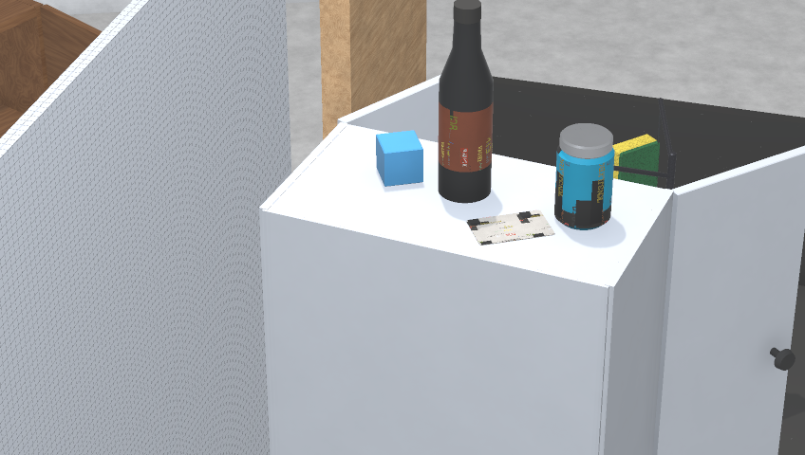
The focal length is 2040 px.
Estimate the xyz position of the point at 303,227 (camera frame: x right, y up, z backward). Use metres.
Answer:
(-0.110, -0.001, -2.250)

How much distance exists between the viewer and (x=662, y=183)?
3.12 metres

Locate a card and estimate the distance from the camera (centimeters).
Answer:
(510, 227), 222.7 centimeters

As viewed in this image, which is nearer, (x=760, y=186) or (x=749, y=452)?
(x=760, y=186)

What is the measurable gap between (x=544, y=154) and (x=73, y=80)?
3.101ft

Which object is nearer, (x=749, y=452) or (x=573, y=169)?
(x=573, y=169)

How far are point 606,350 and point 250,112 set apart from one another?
41.77 inches

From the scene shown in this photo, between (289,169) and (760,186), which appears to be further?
(289,169)

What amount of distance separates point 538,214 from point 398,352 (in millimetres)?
221

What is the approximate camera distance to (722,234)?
2.36 m

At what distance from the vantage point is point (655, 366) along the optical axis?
2399 millimetres

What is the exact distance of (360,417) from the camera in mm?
2354

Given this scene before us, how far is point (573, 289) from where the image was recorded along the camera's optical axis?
7.035ft

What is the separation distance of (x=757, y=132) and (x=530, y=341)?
95.2cm

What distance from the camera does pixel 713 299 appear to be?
240.4cm

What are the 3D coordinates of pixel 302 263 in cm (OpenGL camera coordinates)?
(-11.2, -4.0, -227.5)

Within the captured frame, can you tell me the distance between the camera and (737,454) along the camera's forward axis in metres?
2.57

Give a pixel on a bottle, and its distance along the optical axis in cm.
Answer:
(465,112), 221.4 cm

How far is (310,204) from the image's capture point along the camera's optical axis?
2.27 meters
